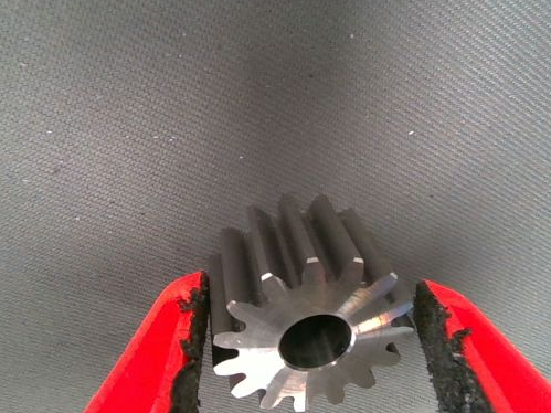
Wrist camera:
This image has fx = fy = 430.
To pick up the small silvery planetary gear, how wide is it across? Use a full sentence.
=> Side to side, the width of the small silvery planetary gear is about 3.9 cm.
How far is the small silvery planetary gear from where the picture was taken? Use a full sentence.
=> Along the camera's viewing axis, the small silvery planetary gear is 7.9 cm out.
